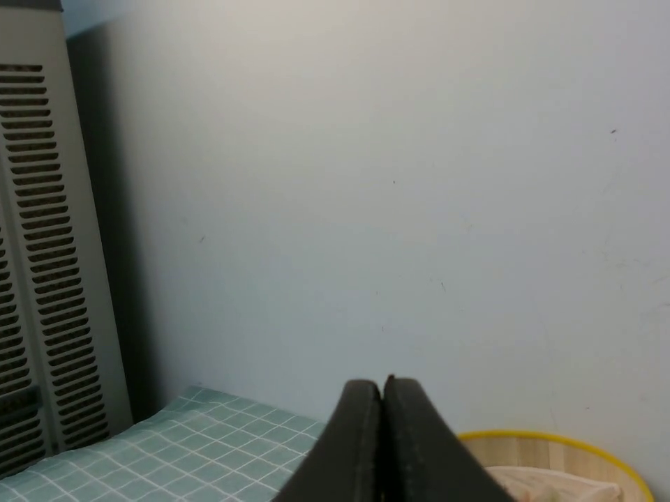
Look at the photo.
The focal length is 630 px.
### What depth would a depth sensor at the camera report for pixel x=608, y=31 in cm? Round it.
58 cm

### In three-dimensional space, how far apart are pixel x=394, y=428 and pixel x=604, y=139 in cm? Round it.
57 cm

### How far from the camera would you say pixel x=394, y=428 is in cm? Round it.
10 cm

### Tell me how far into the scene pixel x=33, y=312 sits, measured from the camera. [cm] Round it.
109 cm

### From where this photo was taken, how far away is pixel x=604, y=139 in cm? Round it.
60 cm

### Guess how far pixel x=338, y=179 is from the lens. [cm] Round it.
84 cm

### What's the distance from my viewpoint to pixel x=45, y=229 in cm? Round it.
111 cm

